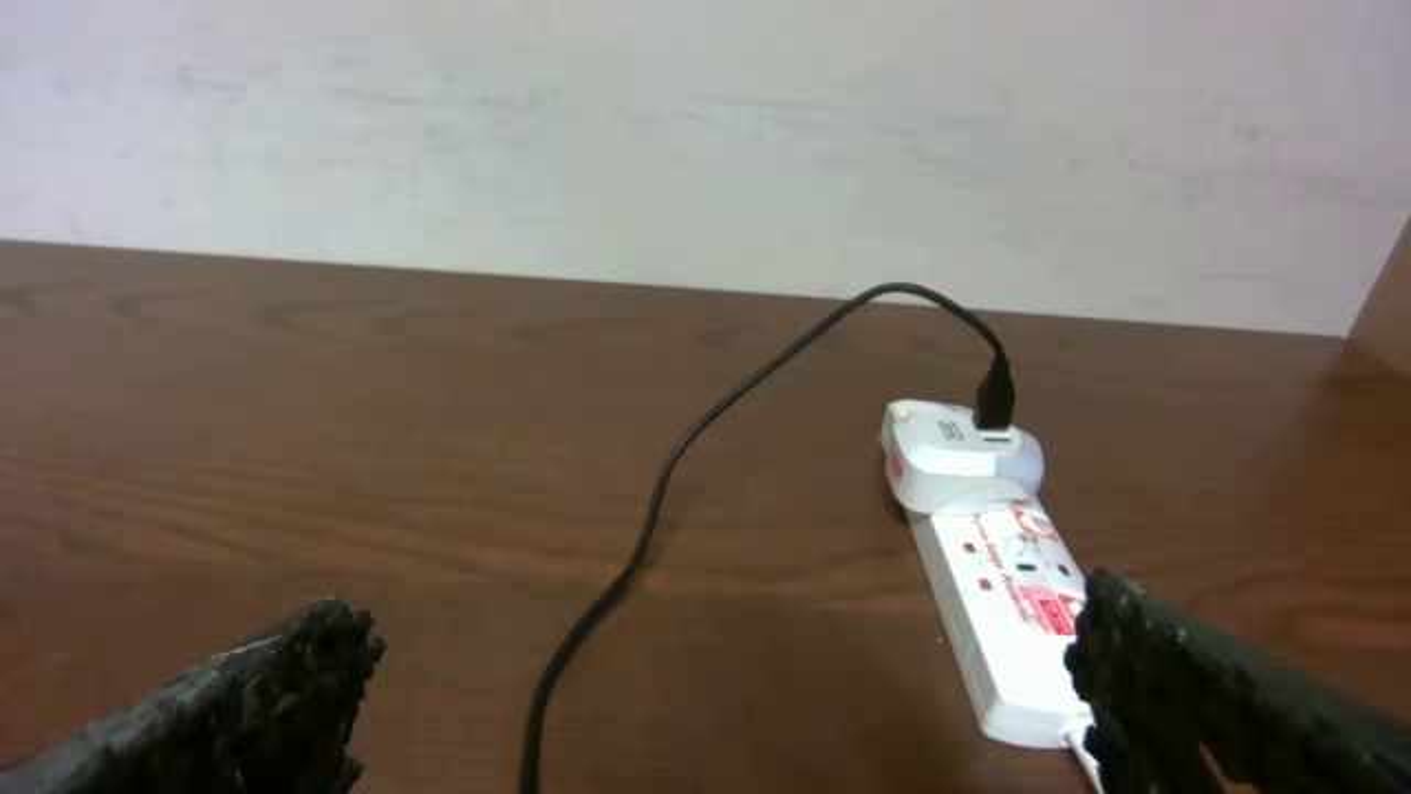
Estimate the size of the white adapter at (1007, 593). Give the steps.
Physical span ≈ 15.4 cm
Edge pixels: (945, 406), (1058, 747)
Span in the image = √((1058 − 945)² + (747 − 406)²) = 359 px
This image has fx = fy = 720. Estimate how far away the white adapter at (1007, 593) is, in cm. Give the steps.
Depth = focal length × physical span / span in the image = 720 × 15.4 / 359 = 30.9 cm
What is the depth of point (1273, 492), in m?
0.409
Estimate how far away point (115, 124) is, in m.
0.560
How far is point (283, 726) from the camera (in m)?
0.078
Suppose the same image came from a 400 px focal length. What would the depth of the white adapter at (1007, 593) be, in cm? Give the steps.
Depth = focal length × physical span / span in the image = 400 × 15.4 / 359 = 17.2 cm
